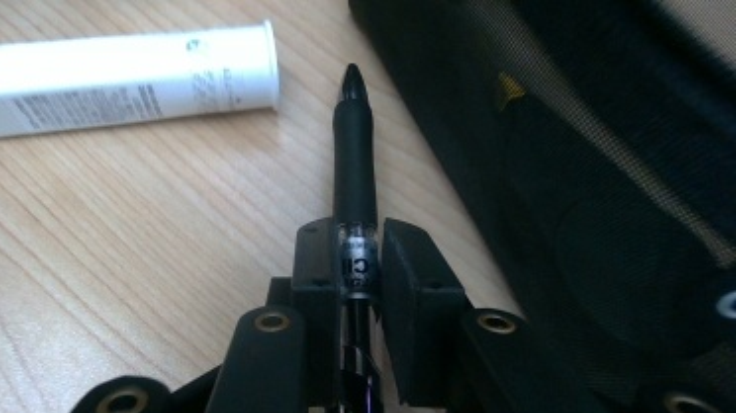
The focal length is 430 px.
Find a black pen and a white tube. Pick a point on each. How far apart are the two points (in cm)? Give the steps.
Black pen: at (353, 149), depth ≈ 11.3 cm
White tube: at (113, 78), depth ≈ 12.0 cm
Gap in the image plane ≈ 7.0 cm
Depth gap = 12.0 − 11.3 = 0.7 cm
Distance = √(gap in the image plane² + depth gap²) = √(7.0² + 0.7²) = 7.0 cm
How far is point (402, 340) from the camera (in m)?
0.082
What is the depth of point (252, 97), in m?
0.130
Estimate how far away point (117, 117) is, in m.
0.130
